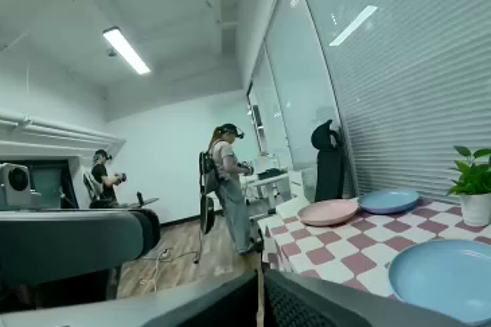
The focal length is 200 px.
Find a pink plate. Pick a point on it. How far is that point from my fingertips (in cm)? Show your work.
Where the fingertips would meet: at (247, 265), depth ~ 10.7 cm
Pink plate: at (324, 213), depth ~ 83.2 cm
Ahead = object depth - fingertip depth = 83.2 - 10.7 = 72.5 cm
Right of the fingertips ~ 28.3 cm
Down from the fingertips ~ 13.2 cm
Distance = sqrt(ahead**2 + right**2 + down**2) = sqrt(72.5**2 + 28.3**2 + 13.2**2) = 78.9 cm
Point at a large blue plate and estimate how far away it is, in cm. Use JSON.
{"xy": [384, 202], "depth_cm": 77.2}
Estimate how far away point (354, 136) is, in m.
1.119
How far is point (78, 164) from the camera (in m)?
2.835
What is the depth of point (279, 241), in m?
0.688
